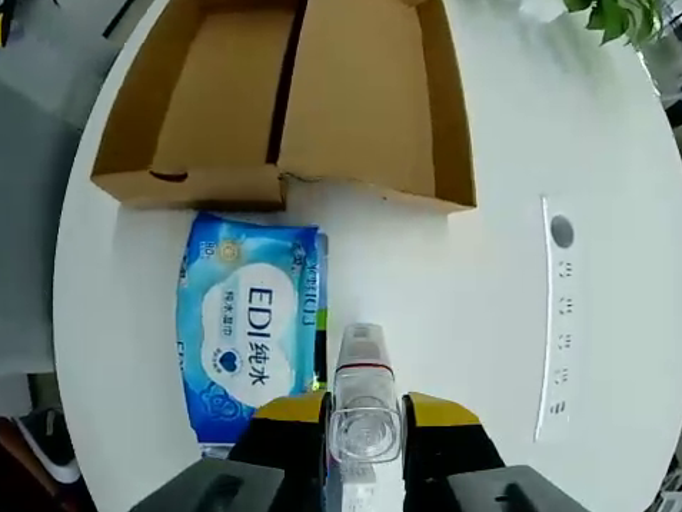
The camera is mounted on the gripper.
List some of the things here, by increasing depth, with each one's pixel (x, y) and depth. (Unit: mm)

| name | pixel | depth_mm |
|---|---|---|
| small clear cup | [361, 434] | 94 |
| blue wet wipes pack | [248, 295] | 207 |
| white power strip | [564, 349] | 286 |

